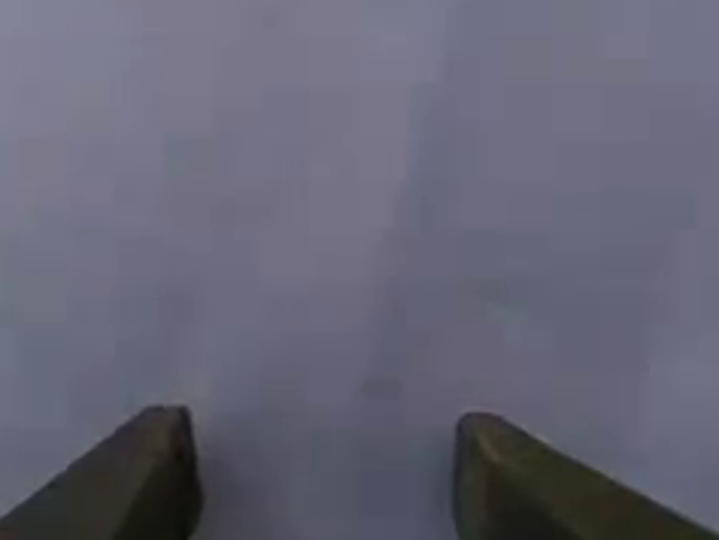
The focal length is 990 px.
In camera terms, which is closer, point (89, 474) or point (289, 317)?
point (89, 474)

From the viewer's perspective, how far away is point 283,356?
0.361 feet

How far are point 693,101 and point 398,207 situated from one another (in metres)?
0.037

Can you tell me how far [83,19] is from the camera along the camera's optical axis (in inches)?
4.71

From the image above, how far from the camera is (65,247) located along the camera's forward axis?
4.57 inches

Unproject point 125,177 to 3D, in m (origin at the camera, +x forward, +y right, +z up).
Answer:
(0.112, -0.027, 0.011)

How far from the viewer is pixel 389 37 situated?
117mm

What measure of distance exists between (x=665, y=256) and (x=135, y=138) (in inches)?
2.45

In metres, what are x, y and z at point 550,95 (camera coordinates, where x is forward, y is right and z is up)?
(0.118, 0.021, 0.020)

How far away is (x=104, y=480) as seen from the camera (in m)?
0.084

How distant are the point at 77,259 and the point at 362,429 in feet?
0.131

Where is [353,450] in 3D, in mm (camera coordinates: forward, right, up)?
(110, -1, -20)

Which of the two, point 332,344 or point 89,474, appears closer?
point 89,474

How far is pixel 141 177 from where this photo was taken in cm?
11.2

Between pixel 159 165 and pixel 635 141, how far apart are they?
0.180 feet

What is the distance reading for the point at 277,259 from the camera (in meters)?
0.111

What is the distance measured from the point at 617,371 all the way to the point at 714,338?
0.037 ft

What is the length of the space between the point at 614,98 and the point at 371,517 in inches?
2.19

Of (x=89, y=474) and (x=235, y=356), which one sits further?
(x=235, y=356)

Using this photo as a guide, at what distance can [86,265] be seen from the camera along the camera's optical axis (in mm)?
116

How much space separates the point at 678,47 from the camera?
122 millimetres
